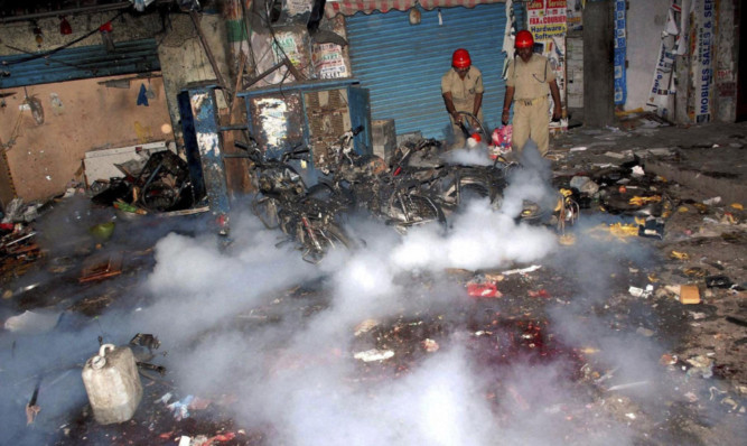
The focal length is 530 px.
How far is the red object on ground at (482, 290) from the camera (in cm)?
497.3
